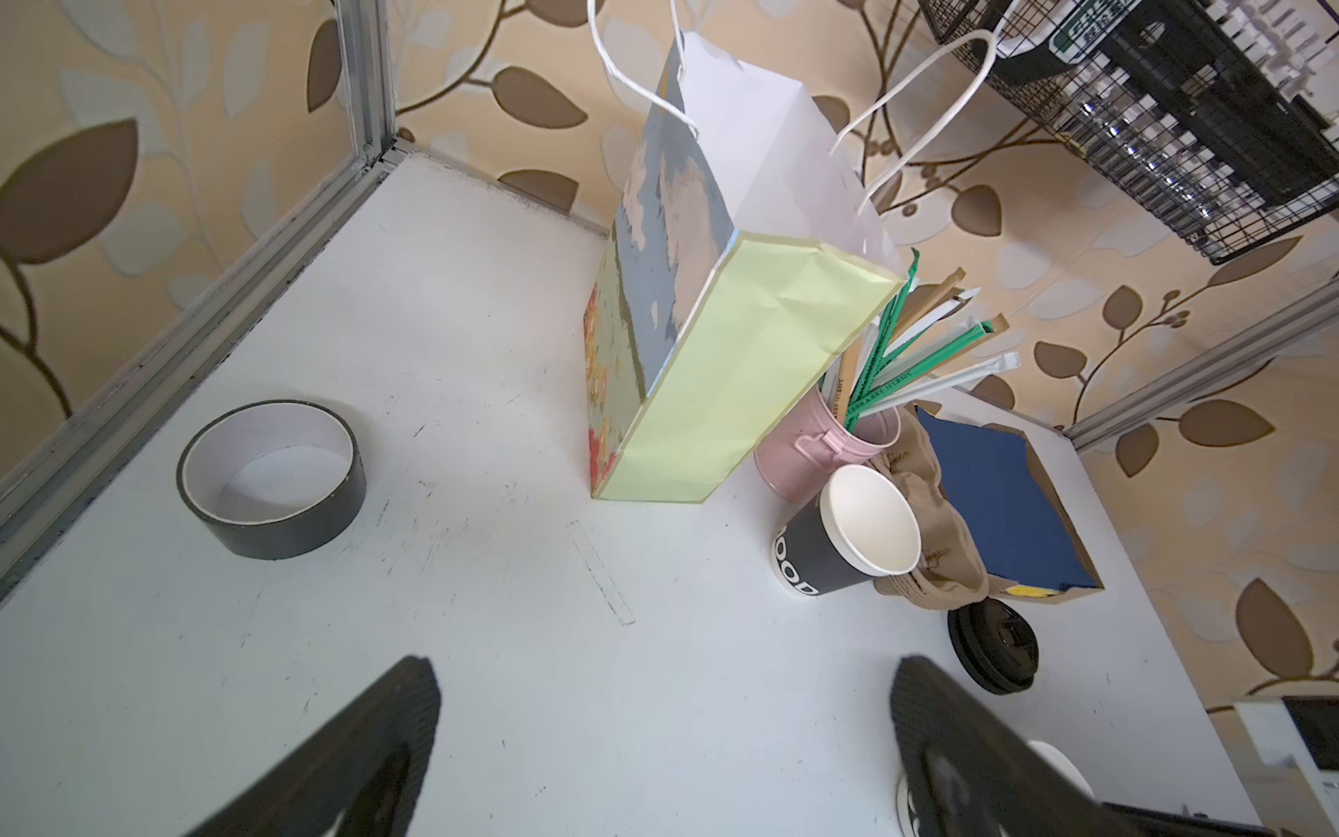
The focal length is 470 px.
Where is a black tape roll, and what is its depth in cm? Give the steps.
Location: (272, 530)
Edge pixels: (247, 405), (296, 554)
Size in the image = sqrt((296 - 247)^2 + (554 - 405)^2) = 157 px
Physical size: about 9.5 cm
Depth = focal length * physical size / size in the image = 470 * 9.5 / 157 = 28.4 cm
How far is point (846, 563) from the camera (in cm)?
36.4
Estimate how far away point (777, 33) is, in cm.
47.7
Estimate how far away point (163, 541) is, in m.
0.286
